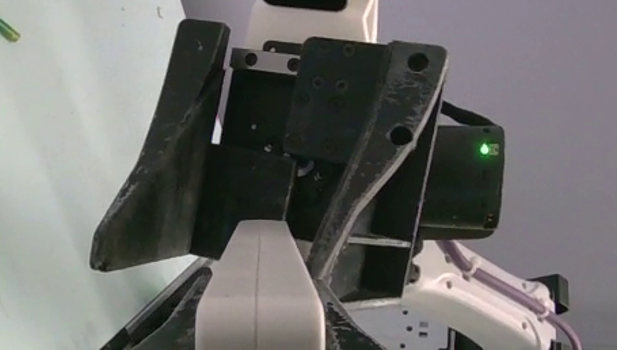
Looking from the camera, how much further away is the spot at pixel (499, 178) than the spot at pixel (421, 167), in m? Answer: 0.071 m
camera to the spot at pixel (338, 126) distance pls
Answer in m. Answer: 0.243 m
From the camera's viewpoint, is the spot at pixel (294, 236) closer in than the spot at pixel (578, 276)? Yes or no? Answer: Yes
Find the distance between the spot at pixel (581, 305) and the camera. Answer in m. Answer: 0.835 m
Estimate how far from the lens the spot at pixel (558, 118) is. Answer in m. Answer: 0.752 m
